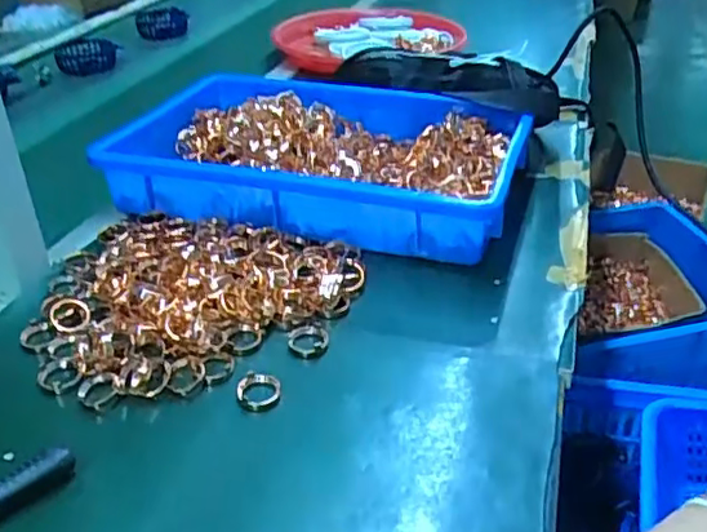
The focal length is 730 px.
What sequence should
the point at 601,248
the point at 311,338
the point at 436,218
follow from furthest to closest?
1. the point at 601,248
2. the point at 436,218
3. the point at 311,338

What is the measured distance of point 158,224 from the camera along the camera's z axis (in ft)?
1.99

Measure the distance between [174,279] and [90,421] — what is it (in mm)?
116

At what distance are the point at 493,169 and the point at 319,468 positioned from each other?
36.0cm

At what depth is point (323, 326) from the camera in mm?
507

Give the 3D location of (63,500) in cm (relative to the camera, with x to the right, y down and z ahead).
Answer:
(-15.5, 12.5, 38.9)

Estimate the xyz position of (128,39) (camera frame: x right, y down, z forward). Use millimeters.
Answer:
(-339, -341, 1094)

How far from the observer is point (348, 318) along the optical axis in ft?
1.69

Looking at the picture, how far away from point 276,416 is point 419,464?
0.302 feet

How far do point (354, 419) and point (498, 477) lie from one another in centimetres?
9.1

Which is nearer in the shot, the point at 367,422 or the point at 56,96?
the point at 367,422

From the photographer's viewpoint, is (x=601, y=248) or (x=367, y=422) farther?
(x=601, y=248)

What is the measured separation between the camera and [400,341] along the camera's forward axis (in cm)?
49.0

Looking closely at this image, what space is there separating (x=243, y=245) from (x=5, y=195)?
0.17 metres

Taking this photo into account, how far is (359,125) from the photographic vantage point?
724mm

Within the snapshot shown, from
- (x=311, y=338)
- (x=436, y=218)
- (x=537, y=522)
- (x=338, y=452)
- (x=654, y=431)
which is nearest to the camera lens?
(x=537, y=522)

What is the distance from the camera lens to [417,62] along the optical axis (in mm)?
761

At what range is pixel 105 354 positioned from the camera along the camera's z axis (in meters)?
0.46

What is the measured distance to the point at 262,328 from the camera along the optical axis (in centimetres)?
50.1

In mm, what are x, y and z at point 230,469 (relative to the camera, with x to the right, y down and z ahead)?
(-70, 116, 415)

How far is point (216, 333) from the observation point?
0.48 metres

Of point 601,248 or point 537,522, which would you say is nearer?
point 537,522

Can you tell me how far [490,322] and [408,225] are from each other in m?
0.10
